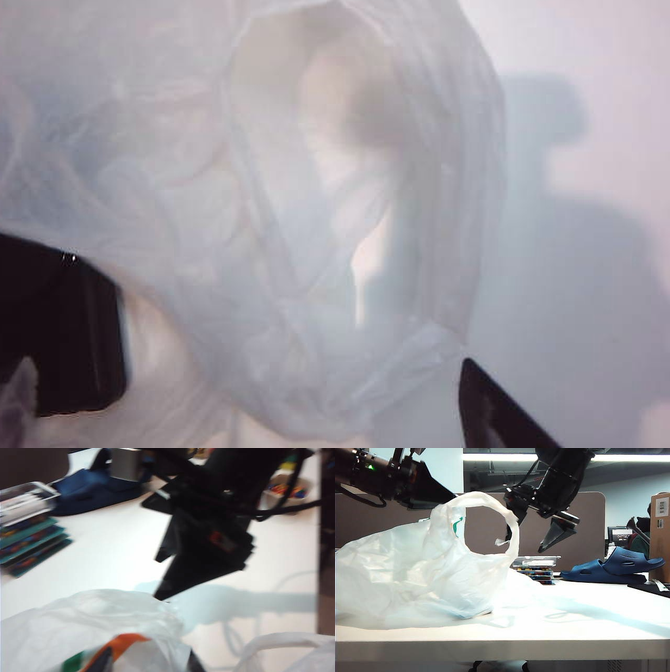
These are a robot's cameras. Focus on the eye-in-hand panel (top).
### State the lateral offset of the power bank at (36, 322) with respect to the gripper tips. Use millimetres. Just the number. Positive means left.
98

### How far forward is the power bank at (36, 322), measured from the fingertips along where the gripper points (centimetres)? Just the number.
8.9

